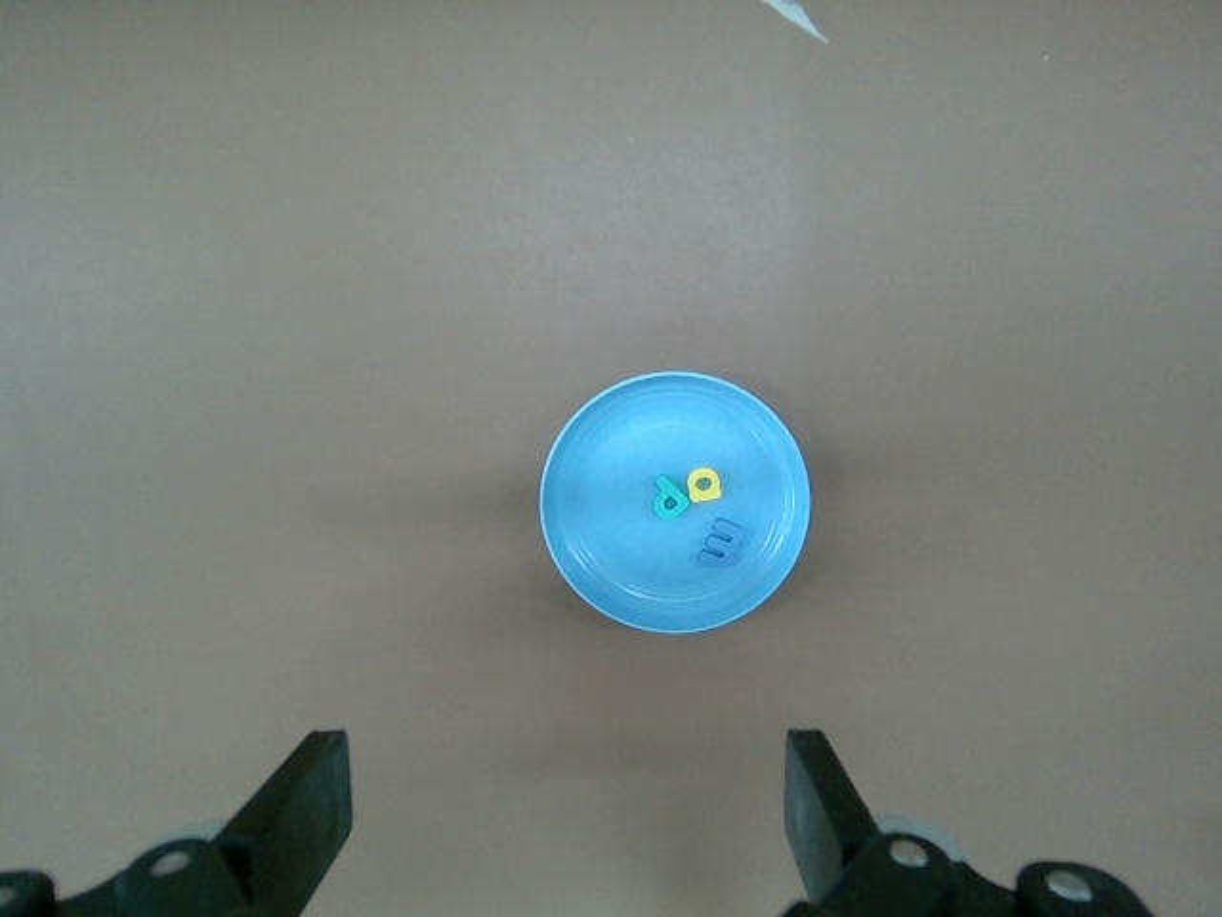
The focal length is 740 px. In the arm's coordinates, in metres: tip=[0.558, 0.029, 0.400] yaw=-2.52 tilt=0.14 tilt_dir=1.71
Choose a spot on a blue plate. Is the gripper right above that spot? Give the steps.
Blue plate: pixel (669, 562)
Where the gripper would land: (637, 437)
Gap right in the picture: about 0.023 m
Gap up in the picture: about -0.097 m
Picture right, in the arm's axes = (cos(yaw), sin(yaw)) = (cos(-2.52), sin(-2.52)) = (-0.813, -0.582)
Picture up, in the arm's axes = (-sin(yaw), cos(yaw)) = (0.582, -0.813)
Move = gap right * picture right + gap up * picture up = 0.023 * (-0.813, -0.582) + (-0.097) * (0.582, -0.813) = (-0.075, 0.065) m
Goal = tip + move = (0.558, 0.029) + (-0.075, 0.065) = (0.483, 0.094) m
Distance to move = sqrt((-0.075)^2 + 0.065^2) = 0.099 m
Lined up (within 0.02 m)? 0.099 >= 0.02, so no
